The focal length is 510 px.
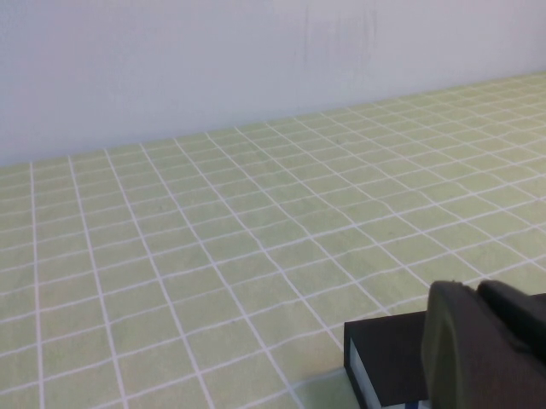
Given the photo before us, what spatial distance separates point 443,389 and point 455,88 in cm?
91.4

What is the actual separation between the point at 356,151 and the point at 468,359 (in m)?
0.63

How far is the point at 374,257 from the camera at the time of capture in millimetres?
464

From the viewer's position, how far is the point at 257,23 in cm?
74.6

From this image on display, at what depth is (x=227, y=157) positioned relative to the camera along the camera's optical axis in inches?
27.45

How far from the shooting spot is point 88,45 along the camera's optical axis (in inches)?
26.55

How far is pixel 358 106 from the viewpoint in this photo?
0.87 meters

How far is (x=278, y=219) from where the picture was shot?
0.54 metres

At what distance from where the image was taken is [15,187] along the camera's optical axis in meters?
0.64

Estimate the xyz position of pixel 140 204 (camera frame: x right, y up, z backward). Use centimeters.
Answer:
(-14.6, 0.7, -58.2)

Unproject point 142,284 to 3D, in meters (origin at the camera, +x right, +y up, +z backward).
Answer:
(-0.110, -0.063, -0.446)

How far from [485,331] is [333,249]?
1.291 feet

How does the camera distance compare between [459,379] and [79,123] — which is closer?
[459,379]

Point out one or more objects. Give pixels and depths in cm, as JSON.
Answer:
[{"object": "case", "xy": [388, 349], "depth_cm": 30.5}]

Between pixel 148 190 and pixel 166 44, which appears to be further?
pixel 166 44

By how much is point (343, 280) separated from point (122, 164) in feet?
1.26

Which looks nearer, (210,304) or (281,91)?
(210,304)

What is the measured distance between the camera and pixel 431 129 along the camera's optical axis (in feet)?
2.46
